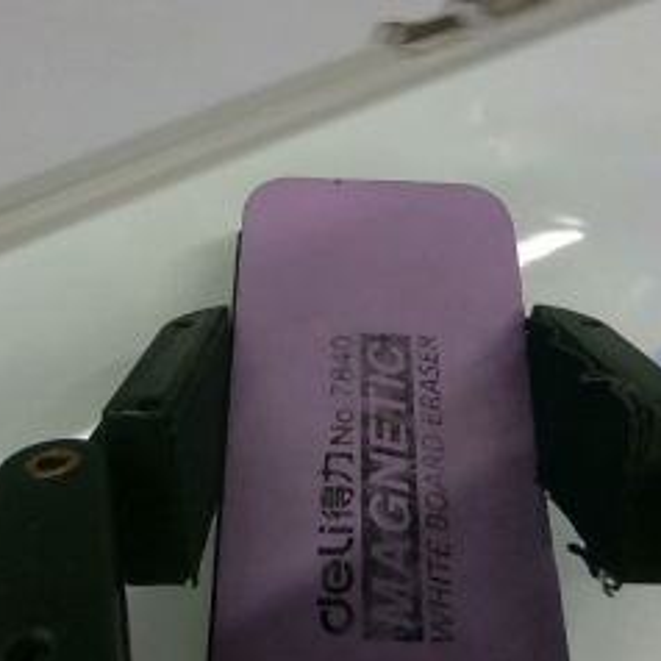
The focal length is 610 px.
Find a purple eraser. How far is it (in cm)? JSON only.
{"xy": [384, 565], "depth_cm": 7.7}
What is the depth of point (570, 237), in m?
0.141
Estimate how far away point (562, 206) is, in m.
0.144
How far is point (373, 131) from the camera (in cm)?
15.4
